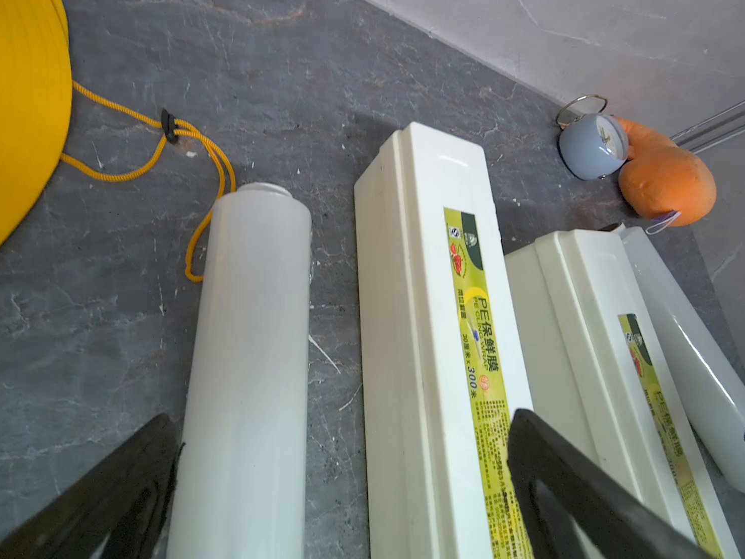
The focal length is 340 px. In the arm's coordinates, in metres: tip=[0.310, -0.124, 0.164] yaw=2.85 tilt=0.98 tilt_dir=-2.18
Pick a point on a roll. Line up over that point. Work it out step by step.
Roll: at (247, 354)
Going straight down, the gripper lands at: (267, 426)
Gap right in the image ≈ -0.014 m
Gap up in the image ≈ 0.031 m
Image right, in the arm's axes = (cos(yaw), sin(yaw)) = (cos(2.85), sin(2.85)) = (-0.958, 0.287)
Image up, in the arm's axes = (-sin(yaw), cos(yaw)) = (-0.287, -0.958)
Move = gap right * image right + gap up * image up = -0.014 * (-0.958, 0.287) + 0.031 * (-0.287, -0.958) = (0.005, -0.034) m
Target = tip + move = (0.310, -0.124) + (0.005, -0.034) = (0.315, -0.158) m
Distance to move = sqrt(0.005^2 + (-0.034)^2) = 0.034 m
Lined up before moving (within 0.02 m)? 0.034 >= 0.02, so no
